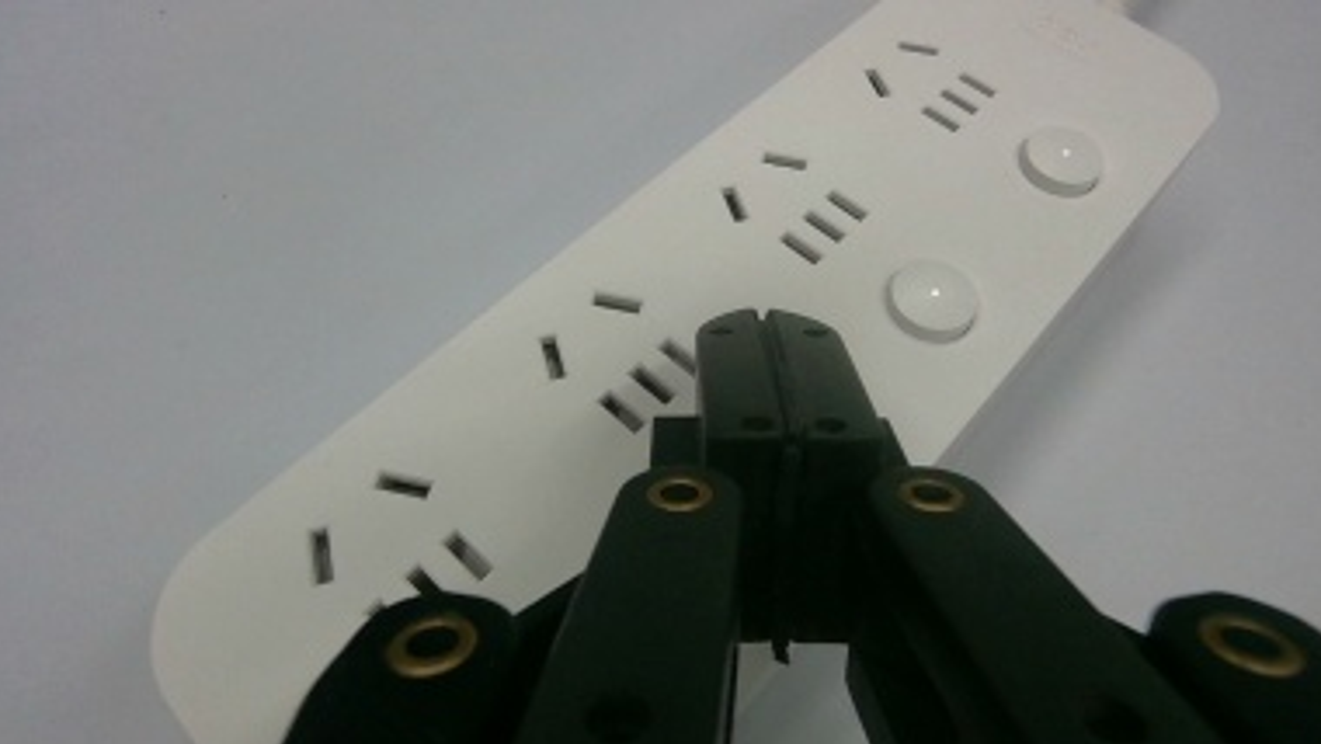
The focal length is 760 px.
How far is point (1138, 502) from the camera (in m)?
0.14
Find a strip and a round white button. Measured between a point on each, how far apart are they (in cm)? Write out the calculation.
Strip: pixel (686, 248), depth ≈ 12.8 cm
Round white button: pixel (936, 293), depth ≈ 12.3 cm
Difference in the image plane ≈ 4.2 cm
Depth difference = 12.8 - 12.3 = 0.5 cm
Total distance = sqrt(difference in the image plane^2 + depth difference^2) = sqrt(4.2^2 + 0.5^2) = 4.2 cm
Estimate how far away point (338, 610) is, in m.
0.10
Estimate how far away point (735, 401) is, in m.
0.09
